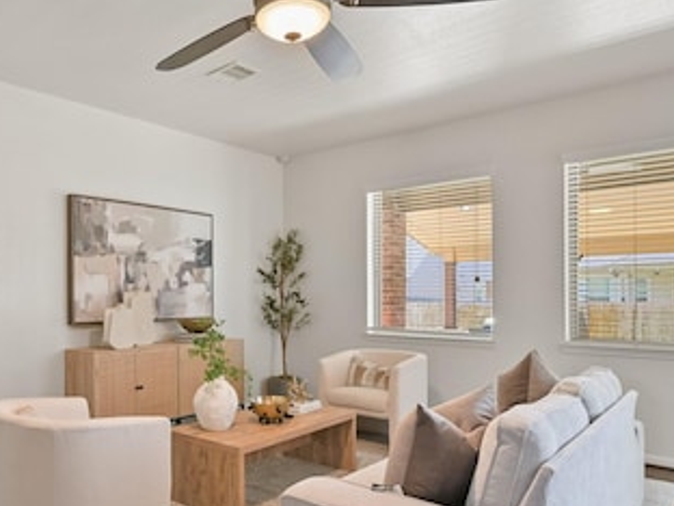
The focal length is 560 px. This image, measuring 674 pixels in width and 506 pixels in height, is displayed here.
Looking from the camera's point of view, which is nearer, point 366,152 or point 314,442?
point 314,442

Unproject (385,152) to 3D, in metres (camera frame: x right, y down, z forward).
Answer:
(0.41, -0.96, 5.77)

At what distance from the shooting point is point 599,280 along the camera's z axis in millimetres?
4767

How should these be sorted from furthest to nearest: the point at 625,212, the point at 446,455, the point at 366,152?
the point at 366,152
the point at 625,212
the point at 446,455

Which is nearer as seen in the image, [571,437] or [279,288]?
[571,437]

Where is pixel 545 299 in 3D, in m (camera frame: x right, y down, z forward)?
(1.59, 0.39, 4.88)

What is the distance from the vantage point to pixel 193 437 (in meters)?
2.98

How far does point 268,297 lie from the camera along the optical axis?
6.15 metres

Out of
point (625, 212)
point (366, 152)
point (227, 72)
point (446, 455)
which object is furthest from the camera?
point (366, 152)

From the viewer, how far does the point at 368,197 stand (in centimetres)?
586

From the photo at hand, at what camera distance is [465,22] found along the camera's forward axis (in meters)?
3.45

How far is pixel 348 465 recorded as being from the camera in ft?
12.4

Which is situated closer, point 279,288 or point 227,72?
point 227,72

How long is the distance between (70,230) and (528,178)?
12.2ft

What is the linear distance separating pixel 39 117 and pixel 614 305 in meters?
4.55

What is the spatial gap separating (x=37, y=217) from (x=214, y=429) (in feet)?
7.11

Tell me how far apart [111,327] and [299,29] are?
2851mm

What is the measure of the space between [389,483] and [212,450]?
1.24m

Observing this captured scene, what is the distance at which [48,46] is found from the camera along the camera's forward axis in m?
3.22

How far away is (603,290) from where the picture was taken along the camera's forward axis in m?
4.75

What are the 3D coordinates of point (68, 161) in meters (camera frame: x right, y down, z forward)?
(-2.13, -0.72, 4.15)

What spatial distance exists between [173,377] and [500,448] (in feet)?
10.5

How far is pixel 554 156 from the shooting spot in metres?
4.92
